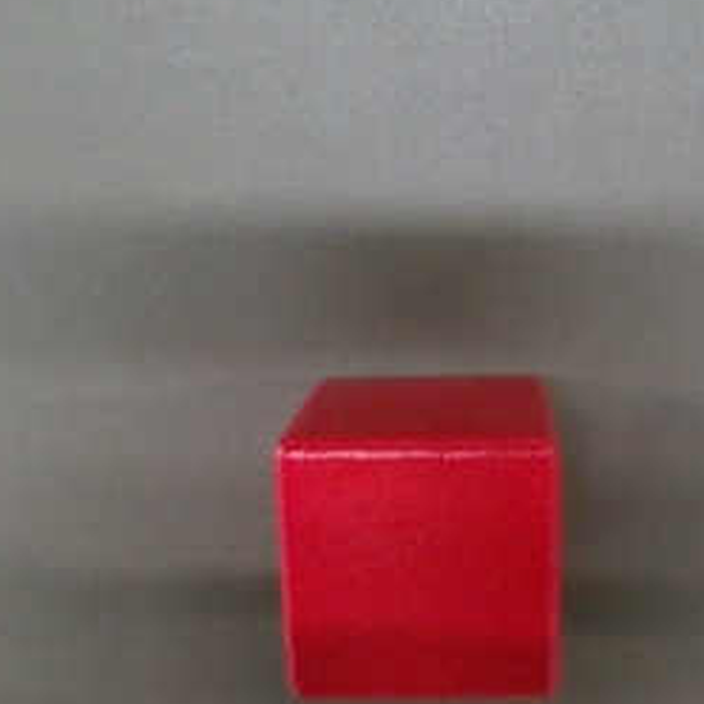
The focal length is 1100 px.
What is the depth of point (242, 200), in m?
0.23
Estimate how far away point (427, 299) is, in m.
0.23
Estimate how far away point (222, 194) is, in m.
0.23
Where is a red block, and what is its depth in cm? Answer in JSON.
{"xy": [418, 484], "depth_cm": 19.2}
